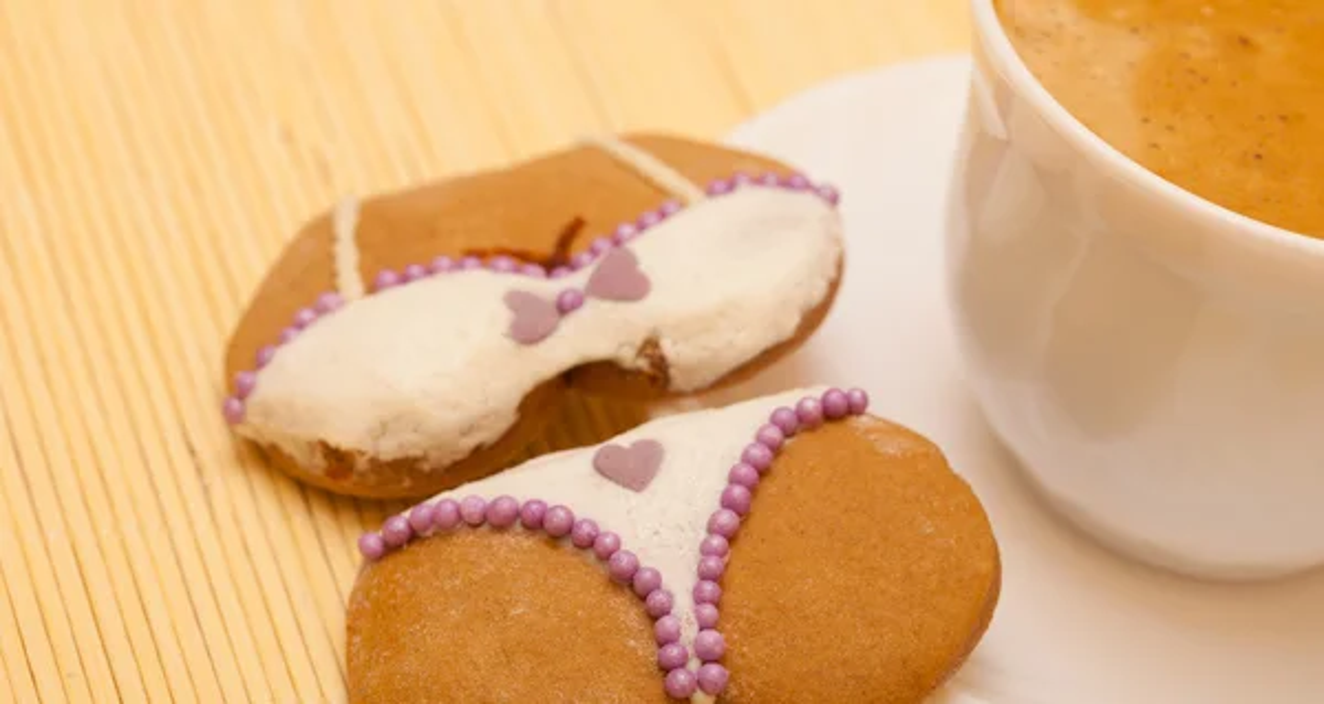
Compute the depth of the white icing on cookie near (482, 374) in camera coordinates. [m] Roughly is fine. 0.26 m
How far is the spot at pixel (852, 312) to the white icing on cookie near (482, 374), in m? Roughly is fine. 0.05 m
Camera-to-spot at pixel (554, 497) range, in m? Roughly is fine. 0.25 m
